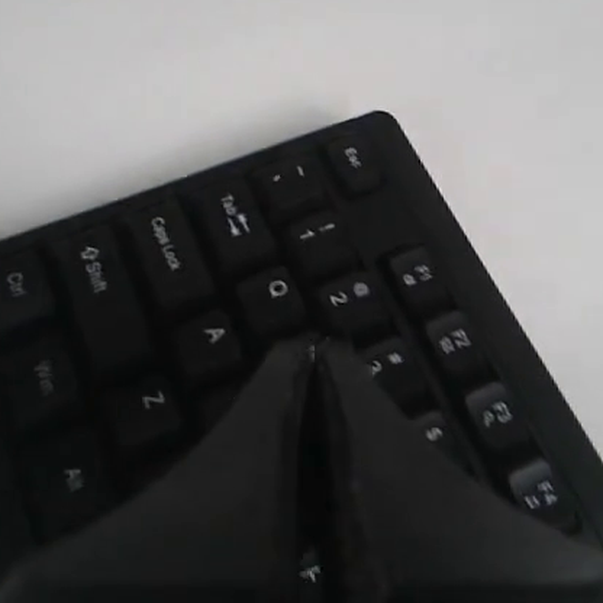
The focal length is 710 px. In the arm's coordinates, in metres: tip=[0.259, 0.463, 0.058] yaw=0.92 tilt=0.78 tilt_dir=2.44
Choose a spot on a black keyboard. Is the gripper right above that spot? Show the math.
Black keyboard: at (92, 341)
Where the gripper would land: (287, 472)
Offset right in the image ~ -0.048 m
Offset up in the image ~ 0.027 m
Image right, in the arm's axes = (cos(yaw), sin(yaw)) = (cos(0.92), sin(0.92)) = (0.606, 0.796)
Image up, in the arm's axes = (-sin(yaw), cos(yaw)) = (-0.796, 0.606)
Move = offset right * image right + offset up * image up = -0.048 * (0.606, 0.796) + 0.027 * (-0.796, 0.606) = (-0.051, -0.022) m
Target = tip + move = (0.259, 0.463) + (-0.051, -0.022) = (0.208, 0.441) m
Distance to move = sqrt((-0.051)**2 + (-0.022)**2) = 0.056 m
Lined up (within 0.02 m)? 0.056 >= 0.02, so no
